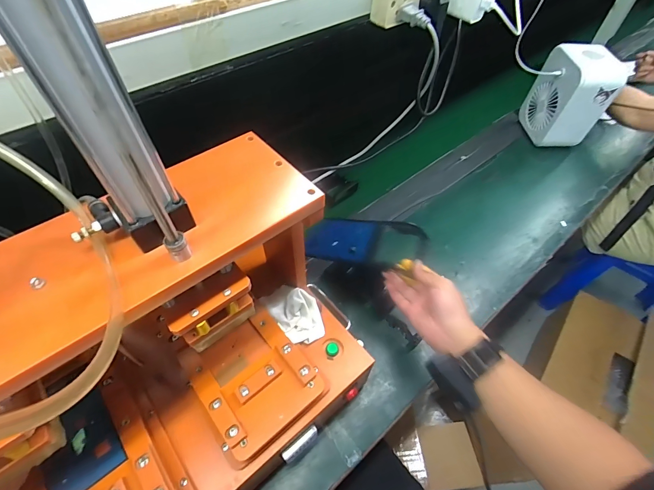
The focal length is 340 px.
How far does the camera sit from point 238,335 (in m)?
0.433

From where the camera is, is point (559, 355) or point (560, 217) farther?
point (559, 355)

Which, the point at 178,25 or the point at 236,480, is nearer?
the point at 178,25

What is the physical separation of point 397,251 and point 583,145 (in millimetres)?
947

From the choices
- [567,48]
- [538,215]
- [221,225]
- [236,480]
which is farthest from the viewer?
[567,48]

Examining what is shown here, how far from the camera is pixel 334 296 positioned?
0.636 meters

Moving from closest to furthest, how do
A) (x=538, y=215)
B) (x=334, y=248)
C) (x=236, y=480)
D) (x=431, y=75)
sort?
(x=236, y=480) < (x=431, y=75) < (x=334, y=248) < (x=538, y=215)

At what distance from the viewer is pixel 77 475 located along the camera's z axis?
0.345m

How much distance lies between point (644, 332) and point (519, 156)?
93.1cm

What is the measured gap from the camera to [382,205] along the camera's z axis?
0.776 meters

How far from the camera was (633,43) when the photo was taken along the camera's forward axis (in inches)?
59.77

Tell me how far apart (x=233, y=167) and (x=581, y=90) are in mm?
954

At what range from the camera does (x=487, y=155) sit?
93.2cm

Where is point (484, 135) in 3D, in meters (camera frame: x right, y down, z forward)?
(0.470, -0.326, 1.012)

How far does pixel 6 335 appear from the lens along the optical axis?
0.731 ft

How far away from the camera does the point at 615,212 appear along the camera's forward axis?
3.948 feet

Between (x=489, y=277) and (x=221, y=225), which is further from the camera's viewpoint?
(x=489, y=277)

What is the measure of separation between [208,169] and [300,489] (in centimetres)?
43.9

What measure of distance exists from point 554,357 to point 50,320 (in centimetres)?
136.2

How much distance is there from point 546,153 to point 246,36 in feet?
3.280

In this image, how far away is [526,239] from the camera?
77.3 cm

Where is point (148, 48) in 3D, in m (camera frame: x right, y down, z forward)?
(-0.164, -0.181, 0.311)

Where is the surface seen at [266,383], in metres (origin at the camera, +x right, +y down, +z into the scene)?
(-0.071, 0.161, 0.392)
